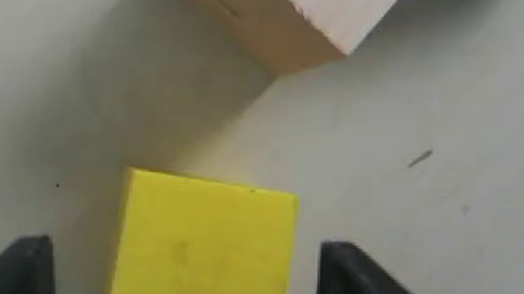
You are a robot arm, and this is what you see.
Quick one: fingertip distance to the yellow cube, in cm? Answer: ~9.2 cm
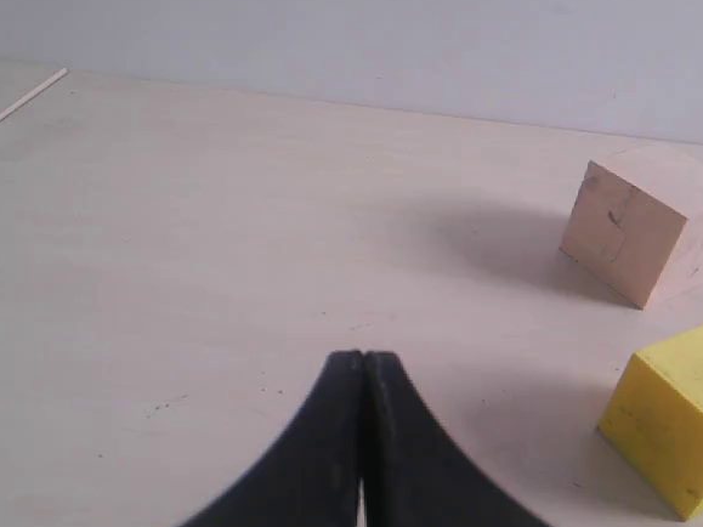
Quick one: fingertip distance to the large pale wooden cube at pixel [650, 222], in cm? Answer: ~33.1 cm
